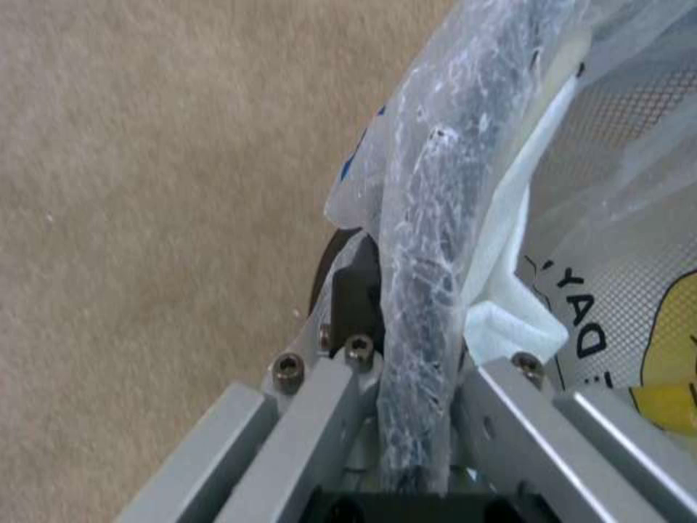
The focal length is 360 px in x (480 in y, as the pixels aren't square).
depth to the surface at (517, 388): 84 mm
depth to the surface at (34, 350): 322 mm
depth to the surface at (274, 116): 417 mm
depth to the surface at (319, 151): 417 mm
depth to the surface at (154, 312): 348 mm
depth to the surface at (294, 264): 382 mm
